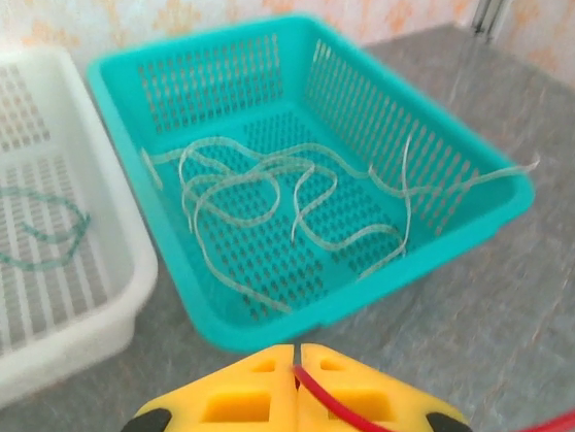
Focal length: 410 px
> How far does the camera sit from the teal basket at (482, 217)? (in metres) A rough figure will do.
~0.27 m
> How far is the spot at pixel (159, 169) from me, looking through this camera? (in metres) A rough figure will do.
~0.44 m
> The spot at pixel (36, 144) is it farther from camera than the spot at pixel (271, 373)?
Yes
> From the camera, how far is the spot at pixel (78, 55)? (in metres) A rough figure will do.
~0.45 m
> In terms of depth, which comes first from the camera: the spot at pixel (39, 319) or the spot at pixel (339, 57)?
The spot at pixel (39, 319)
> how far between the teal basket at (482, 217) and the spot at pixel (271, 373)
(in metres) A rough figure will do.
~0.24 m
